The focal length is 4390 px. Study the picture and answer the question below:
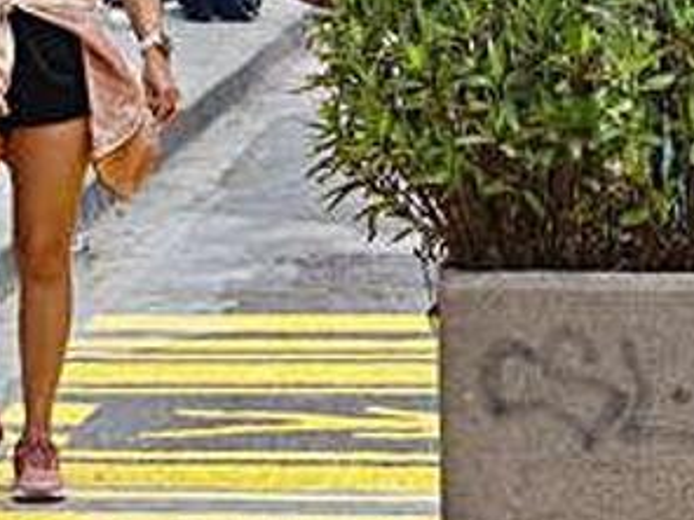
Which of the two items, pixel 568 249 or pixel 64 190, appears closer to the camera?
pixel 568 249

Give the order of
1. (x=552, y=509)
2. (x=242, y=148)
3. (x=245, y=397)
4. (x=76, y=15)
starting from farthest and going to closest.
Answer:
(x=242, y=148), (x=245, y=397), (x=76, y=15), (x=552, y=509)

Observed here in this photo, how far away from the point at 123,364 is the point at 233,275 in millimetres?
2337

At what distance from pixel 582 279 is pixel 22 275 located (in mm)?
2207

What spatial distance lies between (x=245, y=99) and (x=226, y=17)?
3.82m

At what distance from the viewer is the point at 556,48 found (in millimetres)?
7946

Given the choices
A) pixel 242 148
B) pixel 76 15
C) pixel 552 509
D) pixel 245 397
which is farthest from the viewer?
pixel 242 148

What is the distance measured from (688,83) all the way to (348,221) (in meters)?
8.48

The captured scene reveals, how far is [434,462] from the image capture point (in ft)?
34.3

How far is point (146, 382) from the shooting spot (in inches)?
470

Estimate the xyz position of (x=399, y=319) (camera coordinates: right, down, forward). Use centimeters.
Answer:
(16, 18, 1346)

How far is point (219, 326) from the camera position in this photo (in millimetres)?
13245

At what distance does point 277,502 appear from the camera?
9.92 meters

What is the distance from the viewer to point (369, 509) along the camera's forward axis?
9.82m

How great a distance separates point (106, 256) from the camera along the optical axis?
15248mm

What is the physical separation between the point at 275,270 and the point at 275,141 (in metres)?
5.07

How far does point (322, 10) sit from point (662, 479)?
4.65 ft

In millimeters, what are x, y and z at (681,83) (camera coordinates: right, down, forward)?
(606, -321, 7953)

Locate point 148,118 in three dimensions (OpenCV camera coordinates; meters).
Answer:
(-0.44, -0.31, 9.66)

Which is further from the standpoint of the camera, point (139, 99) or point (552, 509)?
point (139, 99)

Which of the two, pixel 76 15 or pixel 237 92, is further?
pixel 237 92

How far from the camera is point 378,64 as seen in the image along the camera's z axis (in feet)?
26.6

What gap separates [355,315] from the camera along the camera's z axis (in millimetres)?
13547
